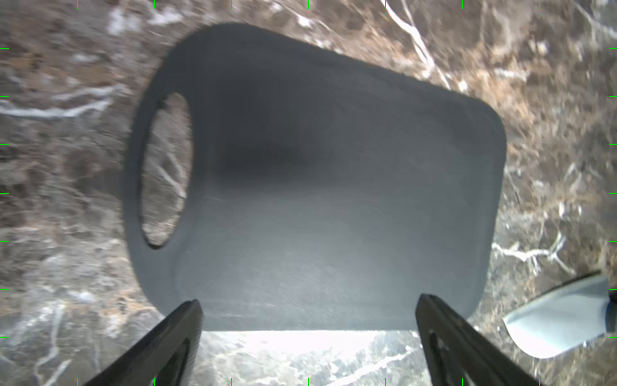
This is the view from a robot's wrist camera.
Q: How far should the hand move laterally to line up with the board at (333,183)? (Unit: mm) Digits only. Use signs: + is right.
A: 23
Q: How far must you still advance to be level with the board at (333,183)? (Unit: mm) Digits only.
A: 96
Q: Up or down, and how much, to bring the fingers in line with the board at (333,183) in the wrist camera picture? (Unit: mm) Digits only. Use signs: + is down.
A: -12
